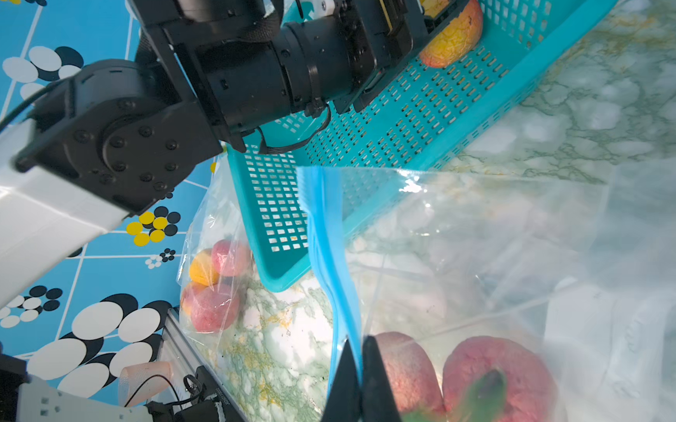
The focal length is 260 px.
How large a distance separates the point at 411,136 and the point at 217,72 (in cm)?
21.6

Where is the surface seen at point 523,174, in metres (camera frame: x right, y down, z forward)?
(0.170, -0.031, 0.230)

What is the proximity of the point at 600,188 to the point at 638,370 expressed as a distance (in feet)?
0.40

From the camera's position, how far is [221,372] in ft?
1.59

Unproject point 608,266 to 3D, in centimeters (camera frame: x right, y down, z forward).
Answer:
(20.6, 4.0, 18.9)

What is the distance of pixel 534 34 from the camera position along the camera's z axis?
0.21m

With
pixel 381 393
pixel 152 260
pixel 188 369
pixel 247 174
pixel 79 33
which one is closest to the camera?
pixel 381 393

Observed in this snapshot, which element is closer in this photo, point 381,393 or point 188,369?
point 381,393

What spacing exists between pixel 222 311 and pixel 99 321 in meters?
0.37

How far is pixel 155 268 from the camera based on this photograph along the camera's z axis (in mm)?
636

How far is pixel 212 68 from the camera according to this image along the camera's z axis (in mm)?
160

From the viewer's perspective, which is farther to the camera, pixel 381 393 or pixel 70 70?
pixel 70 70

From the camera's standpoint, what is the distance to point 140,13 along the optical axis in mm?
129

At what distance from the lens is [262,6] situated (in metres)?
0.15

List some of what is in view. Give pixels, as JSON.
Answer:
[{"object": "clear zip-top bag", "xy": [488, 258]}]

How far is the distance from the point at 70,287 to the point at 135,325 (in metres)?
0.16

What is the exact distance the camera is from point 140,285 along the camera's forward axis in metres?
0.62

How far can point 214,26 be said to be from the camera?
0.14 m
